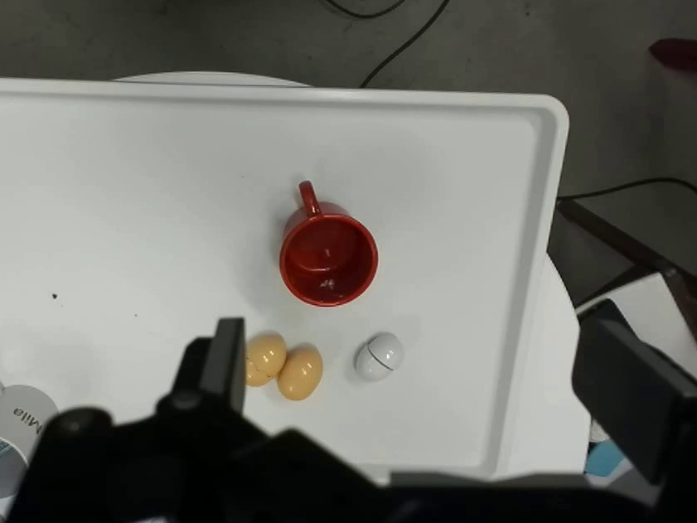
As the crow flies, the white tray at (94, 181) to the upright red cup at (328, 259) is twenty-five centimetres.
Looking through the camera, the spot at (26, 479) is about nine centimetres away.
The range from the camera to the white tray at (94, 181) is sixty centimetres.
Depth comparison of the spot at (640, 27) and the spot at (514, 104): the farther is the spot at (640, 27).
The distance from the camera to the upright red cup at (328, 259) is sixty-four centimetres.
